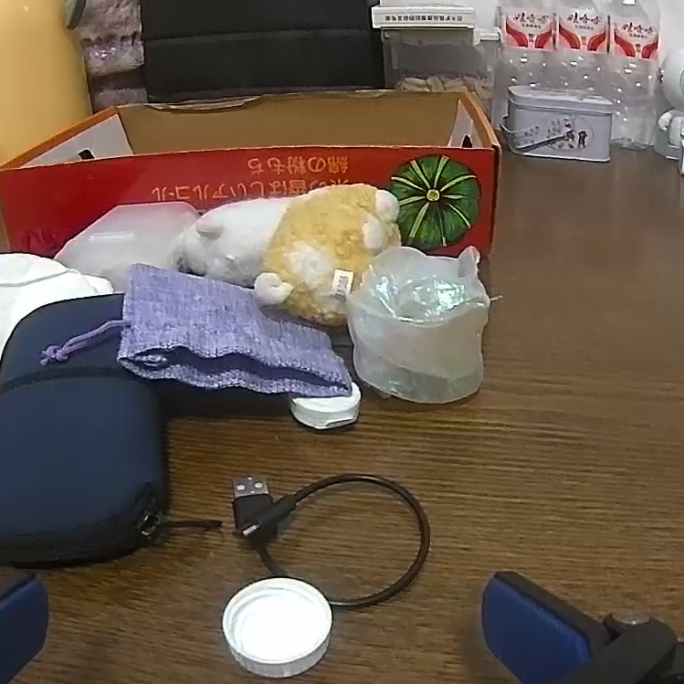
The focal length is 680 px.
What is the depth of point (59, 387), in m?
0.247
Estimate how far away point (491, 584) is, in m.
0.128
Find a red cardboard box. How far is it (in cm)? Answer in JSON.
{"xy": [429, 149], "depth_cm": 35.8}
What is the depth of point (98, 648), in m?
0.190
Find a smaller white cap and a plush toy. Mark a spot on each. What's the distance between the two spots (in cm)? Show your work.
Smaller white cap: at (277, 623), depth ~ 18.4 cm
Plush toy: at (332, 231), depth ~ 29.0 cm
Offset in the image plane ~ 14.0 cm
Depth offset = 29.0 - 18.4 = 10.6 cm
Total distance = sqrt(offset in the image plane**2 + depth offset**2) = sqrt(14.0**2 + 10.6**2) = 17.6 cm
